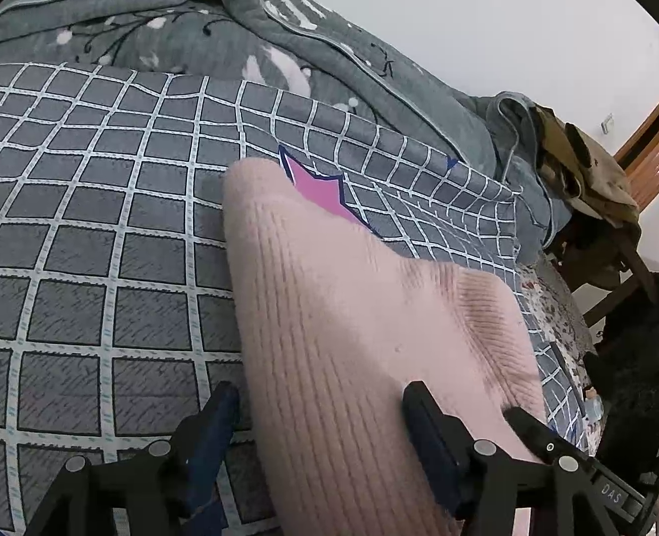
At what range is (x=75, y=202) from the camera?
0.449ft

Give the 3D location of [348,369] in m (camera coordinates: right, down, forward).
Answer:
(0.007, 0.036, 0.106)

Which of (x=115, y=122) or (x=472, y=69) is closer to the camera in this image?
(x=115, y=122)

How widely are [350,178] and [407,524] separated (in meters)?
0.329

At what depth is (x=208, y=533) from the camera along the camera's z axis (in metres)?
0.072

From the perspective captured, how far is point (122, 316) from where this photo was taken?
0.384 feet

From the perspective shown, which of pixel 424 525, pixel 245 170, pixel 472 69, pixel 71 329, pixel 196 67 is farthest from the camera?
pixel 472 69

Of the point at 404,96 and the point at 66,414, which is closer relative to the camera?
the point at 66,414

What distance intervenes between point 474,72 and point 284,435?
3.199 feet

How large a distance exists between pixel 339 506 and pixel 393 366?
0.061 meters

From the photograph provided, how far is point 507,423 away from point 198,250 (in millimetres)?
214

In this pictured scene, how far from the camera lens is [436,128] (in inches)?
16.52

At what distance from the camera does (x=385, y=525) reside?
68 mm

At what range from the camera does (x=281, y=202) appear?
16.6 centimetres

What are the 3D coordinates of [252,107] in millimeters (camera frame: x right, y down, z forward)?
(-82, -180, 303)

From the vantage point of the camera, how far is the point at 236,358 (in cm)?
13.8

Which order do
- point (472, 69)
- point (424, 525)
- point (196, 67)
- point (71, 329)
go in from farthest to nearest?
point (472, 69), point (196, 67), point (71, 329), point (424, 525)

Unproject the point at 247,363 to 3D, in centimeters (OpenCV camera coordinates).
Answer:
(-3.3, 3.8, 11.7)

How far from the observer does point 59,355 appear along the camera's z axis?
0.087 metres

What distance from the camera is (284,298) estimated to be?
124 mm

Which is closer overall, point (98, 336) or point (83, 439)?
point (83, 439)

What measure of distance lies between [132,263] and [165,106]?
0.658ft

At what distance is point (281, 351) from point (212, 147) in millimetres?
201
